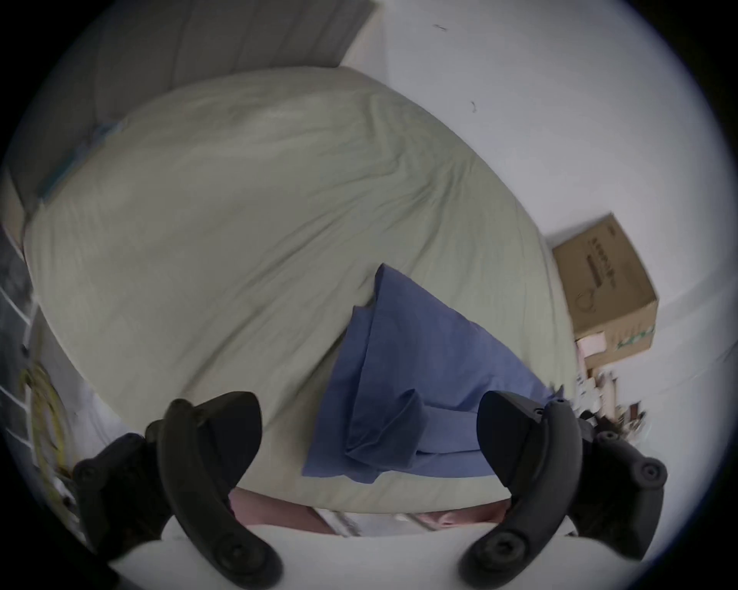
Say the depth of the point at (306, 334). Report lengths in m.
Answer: 0.153 metres.
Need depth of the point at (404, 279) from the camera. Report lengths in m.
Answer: 0.213 metres.
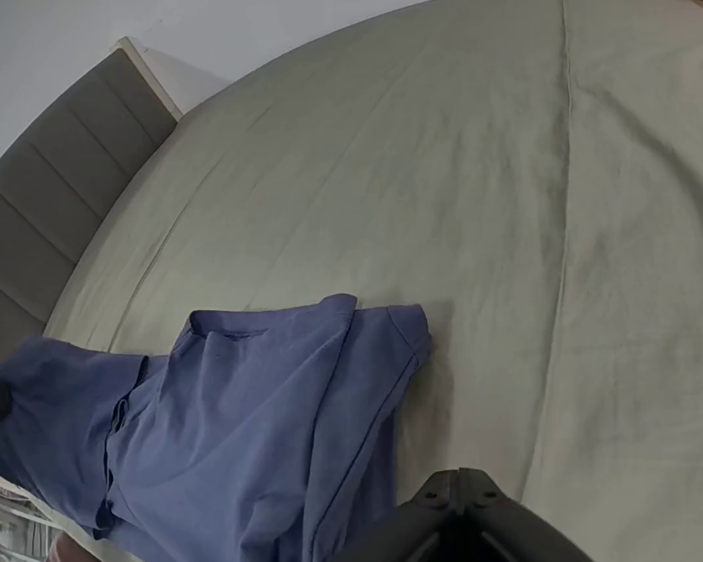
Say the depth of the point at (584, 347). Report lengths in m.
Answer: 0.154 metres.
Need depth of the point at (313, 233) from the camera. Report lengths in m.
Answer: 0.312 metres.
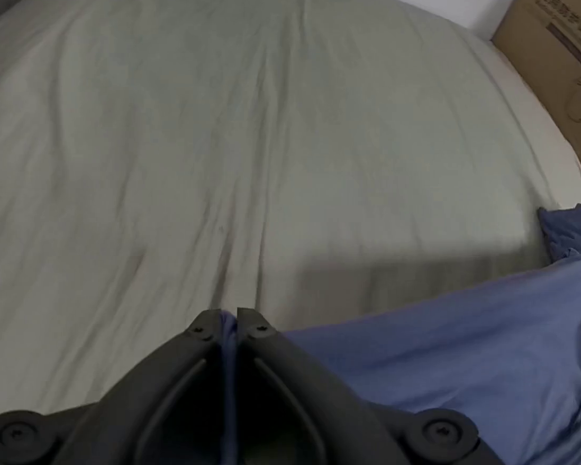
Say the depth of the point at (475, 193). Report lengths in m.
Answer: 0.342 metres.
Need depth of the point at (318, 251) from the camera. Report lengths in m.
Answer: 0.249 metres.
